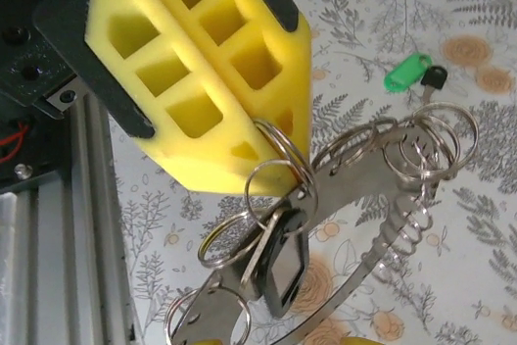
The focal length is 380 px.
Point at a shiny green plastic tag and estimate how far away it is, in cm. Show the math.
Pixel: (412, 69)
Opposite edges: (386, 89), (429, 56)
Span in the image = √((429 - 386)² + (89 - 56)²) = 54 px
Physical span ≈ 4.8 cm
Distance from the camera = focal length · physical span / span in the image = 380 · 4.8 / 54 = 33.8 cm
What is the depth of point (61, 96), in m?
0.131
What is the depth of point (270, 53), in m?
0.094
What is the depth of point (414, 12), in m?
0.366
